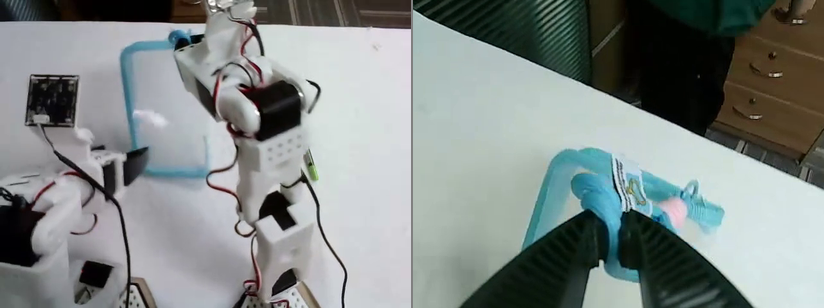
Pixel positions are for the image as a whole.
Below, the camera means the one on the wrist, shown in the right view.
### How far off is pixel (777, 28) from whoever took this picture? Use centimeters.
116 cm

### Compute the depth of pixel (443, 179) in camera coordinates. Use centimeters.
46 cm

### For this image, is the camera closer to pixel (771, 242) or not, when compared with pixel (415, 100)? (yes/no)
yes

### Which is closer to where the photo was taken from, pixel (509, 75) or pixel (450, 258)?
pixel (450, 258)

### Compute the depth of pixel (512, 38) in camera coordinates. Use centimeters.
94 cm

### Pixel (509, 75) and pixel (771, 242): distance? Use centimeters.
40 cm

